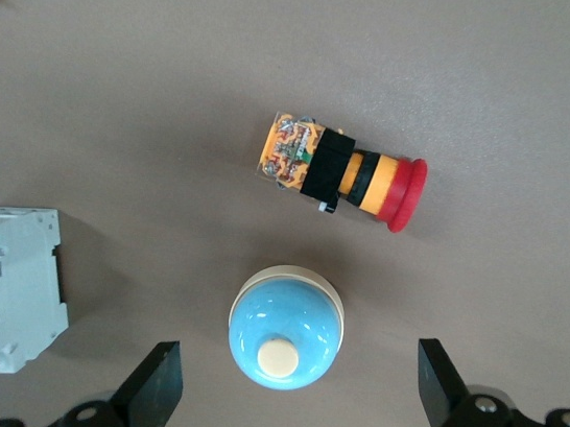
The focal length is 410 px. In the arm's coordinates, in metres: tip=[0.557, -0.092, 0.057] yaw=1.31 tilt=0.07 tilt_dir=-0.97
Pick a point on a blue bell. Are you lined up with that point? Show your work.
Blue bell: pixel (286, 329)
Where the gripper would land: (306, 309)
Offset right in the picture: about -0.010 m
Offset up in the picture: about -0.008 m
Picture right, in the arm's axes = (cos(yaw), sin(yaw)) = (cos(1.31), sin(1.31)) = (0.258, 0.966)
Picture up, in the arm's axes = (-sin(yaw), cos(yaw)) = (-0.966, 0.258)
Move = offset right * picture right + offset up * picture up = -0.010 * (0.258, 0.966) + (-0.008) * (-0.966, 0.258) = (0.005, -0.012) m
Goal = tip + move = (0.557, -0.092) + (0.005, -0.012) = (0.562, -0.104) m
Length of the move = sqrt(0.005^2 + (-0.012)^2) = 0.013 m
Lined up (within 0.02 m)? 0.013 < 0.02, so yes
